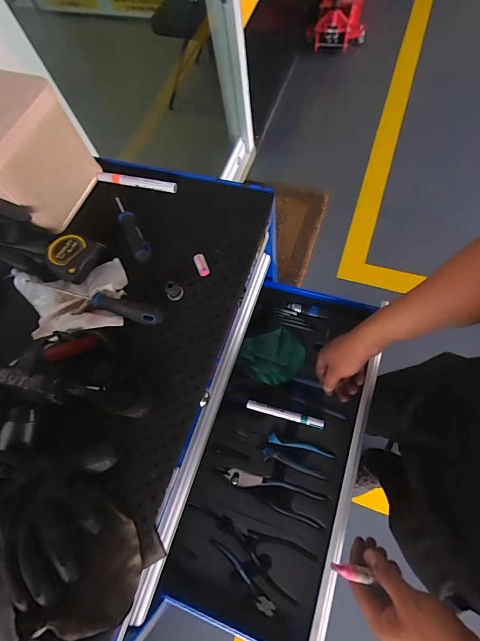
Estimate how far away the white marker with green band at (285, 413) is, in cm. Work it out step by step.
Opposite edges: (246, 404), (324, 425)
Real size parallel to the image plane ≈ 15.0 cm
Size in pixels = sqrt((324 - 246)^2 + (425 - 404)^2) = 81 px
Focal length ≈ 340 px
Depth = focal length * real size / size in pixels = 340 * 15.0 / 81 = 63.0 cm
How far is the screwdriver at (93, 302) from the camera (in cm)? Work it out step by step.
Opposite edges: (34, 280), (162, 321)
Real size parallel to the image plane ≈ 18.7 cm
Size in pixels = sqrt((162 - 34)^2 + (321 - 280)^2) = 134 px
Depth = focal length * real size / size in pixels = 340 * 18.7 / 134 = 47.4 cm
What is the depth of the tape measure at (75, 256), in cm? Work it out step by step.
Opposite edges: (47, 247), (97, 265)
Real size parallel to the image plane ≈ 7.6 cm
Size in pixels = sqrt((97 - 47)^2 + (265 - 247)^2) = 53 px
Depth = focal length * real size / size in pixels = 340 * 7.6 / 53 = 48.8 cm
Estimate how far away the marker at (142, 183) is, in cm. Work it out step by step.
Opposite edges: (97, 176), (177, 189)
Real size parallel to the image plane ≈ 13.5 cm
Size in pixels = sqrt((177 - 97)^2 + (189 - 176)^2) = 81 px
Depth = focal length * real size / size in pixels = 340 * 13.5 / 81 = 56.7 cm
